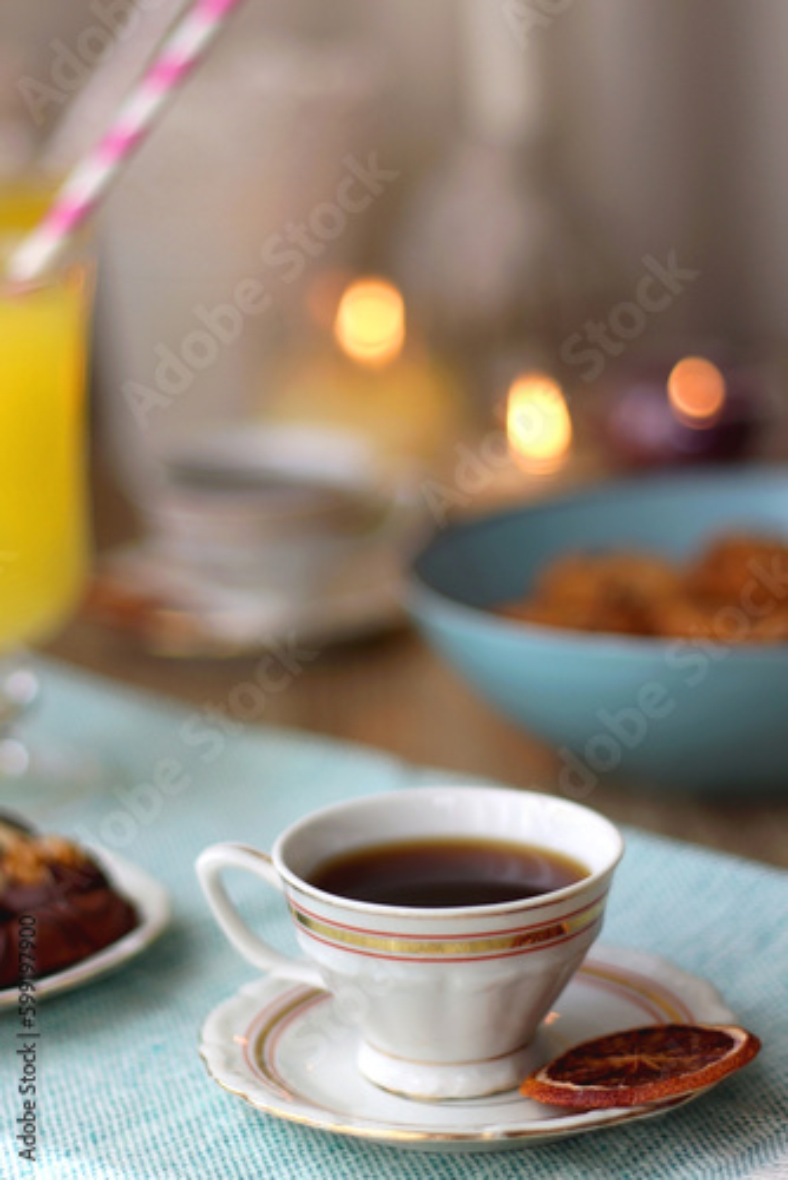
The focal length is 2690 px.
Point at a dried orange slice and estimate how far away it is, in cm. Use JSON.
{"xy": [642, 1065], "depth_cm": 60.0}
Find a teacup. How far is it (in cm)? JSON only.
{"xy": [432, 956], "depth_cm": 59.2}
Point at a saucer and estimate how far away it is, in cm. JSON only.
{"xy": [333, 1093], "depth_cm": 61.0}
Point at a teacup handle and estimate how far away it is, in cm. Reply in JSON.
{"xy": [234, 919], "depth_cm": 64.7}
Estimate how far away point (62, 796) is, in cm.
85.9
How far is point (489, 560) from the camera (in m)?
0.960
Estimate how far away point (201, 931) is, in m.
0.727
